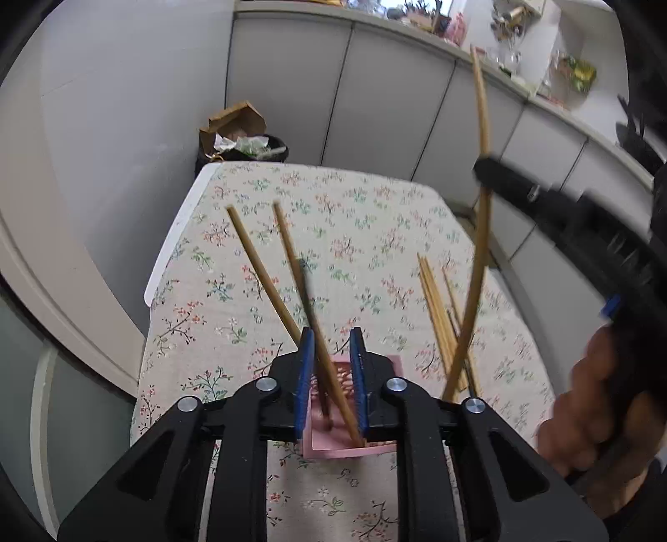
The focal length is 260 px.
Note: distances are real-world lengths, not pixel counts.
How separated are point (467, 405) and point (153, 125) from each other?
1.963 feet

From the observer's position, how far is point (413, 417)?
0.06 m

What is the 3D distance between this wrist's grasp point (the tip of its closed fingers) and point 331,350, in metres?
0.17

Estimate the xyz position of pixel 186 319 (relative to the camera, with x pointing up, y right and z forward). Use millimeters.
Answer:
(-55, -176, 268)

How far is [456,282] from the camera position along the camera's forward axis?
42.2 cm

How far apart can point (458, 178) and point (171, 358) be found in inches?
48.94

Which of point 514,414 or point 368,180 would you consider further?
point 368,180

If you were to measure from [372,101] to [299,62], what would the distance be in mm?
304

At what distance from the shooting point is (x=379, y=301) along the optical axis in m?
0.36

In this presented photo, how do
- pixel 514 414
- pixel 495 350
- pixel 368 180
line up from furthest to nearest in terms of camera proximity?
pixel 368 180 → pixel 495 350 → pixel 514 414

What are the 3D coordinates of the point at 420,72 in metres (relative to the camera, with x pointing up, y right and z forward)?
(0.729, 0.317, 0.684)

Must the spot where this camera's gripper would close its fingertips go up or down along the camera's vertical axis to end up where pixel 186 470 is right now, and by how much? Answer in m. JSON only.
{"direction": "down", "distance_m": 0.017}

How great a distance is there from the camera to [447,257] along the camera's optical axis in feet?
1.52

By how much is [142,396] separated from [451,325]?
419mm

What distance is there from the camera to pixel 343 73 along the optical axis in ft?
2.28

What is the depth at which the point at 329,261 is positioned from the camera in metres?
0.39

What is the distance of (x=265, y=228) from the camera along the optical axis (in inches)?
15.86

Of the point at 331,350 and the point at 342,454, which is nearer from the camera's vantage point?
the point at 342,454

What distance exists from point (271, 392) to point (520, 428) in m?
0.39

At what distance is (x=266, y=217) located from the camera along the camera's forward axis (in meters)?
0.42

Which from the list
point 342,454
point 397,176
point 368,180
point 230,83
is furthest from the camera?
point 397,176

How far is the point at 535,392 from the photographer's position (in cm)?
28.8

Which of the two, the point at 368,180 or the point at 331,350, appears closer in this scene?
the point at 331,350

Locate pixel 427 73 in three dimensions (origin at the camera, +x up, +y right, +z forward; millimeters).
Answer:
(733, 342, 684)

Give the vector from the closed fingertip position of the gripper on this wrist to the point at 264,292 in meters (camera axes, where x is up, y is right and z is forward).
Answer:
(0.009, -0.090, 0.196)

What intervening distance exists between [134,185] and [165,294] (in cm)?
25.3

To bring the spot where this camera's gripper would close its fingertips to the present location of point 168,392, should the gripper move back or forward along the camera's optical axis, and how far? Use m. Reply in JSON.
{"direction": "forward", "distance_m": 0.076}
